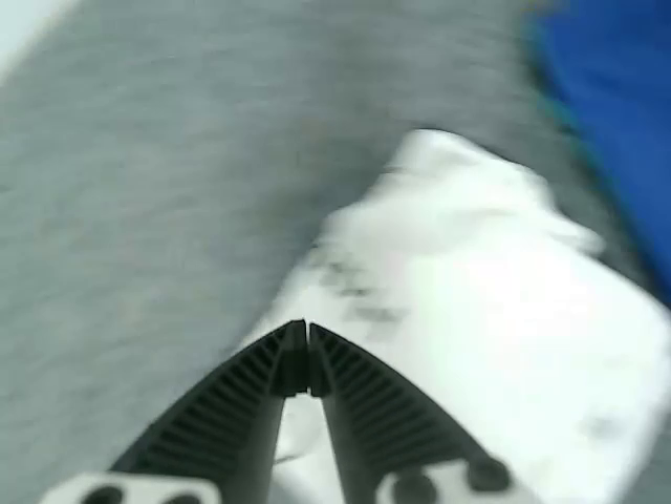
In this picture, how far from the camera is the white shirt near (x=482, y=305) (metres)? 0.23 meters
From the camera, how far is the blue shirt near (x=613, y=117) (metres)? 0.21 meters
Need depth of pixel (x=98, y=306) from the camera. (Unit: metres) 0.25 meters
